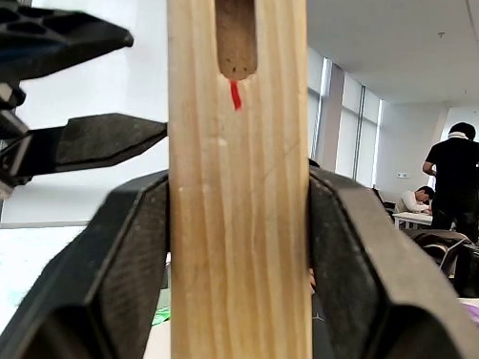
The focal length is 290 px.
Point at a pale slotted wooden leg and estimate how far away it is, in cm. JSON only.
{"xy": [238, 148], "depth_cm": 8.1}
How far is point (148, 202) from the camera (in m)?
0.073
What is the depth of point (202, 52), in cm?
8.2
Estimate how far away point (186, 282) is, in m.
0.081
